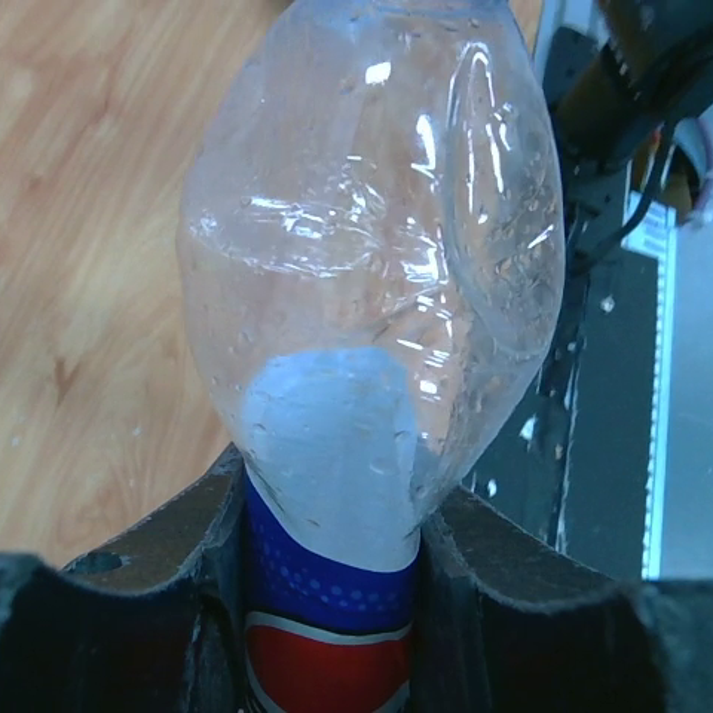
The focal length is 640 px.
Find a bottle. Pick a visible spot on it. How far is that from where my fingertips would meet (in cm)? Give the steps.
Where the fingertips would meet: pixel (330, 438), depth ≈ 14.9 cm
Bottle: pixel (370, 244), depth ≈ 7.6 cm
Forward = object depth − fingertip depth = 7.6 − 14.9 = -7.3 cm
Right of the fingertips ≈ 0.5 cm
Down from the fingertips ≈ -3.1 cm
Total distance = √(forward² + right² + down²) = √((-7.3)² + 0.5² + (-3.1)²) = 7.9 cm
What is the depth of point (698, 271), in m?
0.449
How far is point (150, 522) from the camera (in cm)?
8.9
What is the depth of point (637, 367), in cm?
40.5
